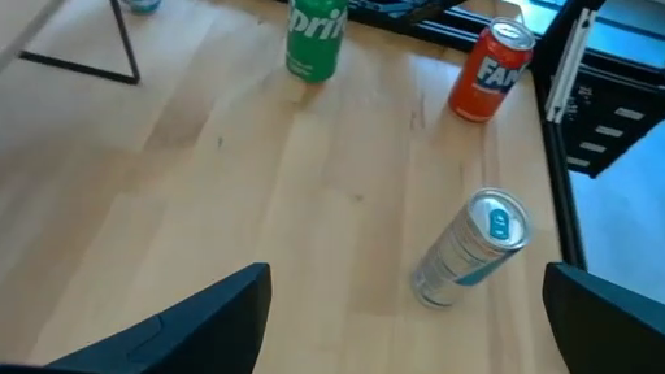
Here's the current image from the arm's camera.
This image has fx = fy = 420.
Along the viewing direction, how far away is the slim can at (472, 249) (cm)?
The camera is separated from the slim can at (472, 249) by 30.8 cm.
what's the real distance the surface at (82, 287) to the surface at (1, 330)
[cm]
The surface at (1, 330) lies at a distance from the surface at (82, 287) of about 5.9 cm.
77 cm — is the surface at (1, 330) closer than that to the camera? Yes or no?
Yes.
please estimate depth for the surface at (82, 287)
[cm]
The distance from the camera to the surface at (82, 287) is 36.5 cm.
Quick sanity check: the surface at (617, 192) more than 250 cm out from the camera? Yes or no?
No.
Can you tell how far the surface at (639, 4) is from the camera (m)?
The camera is separated from the surface at (639, 4) by 2.678 m.
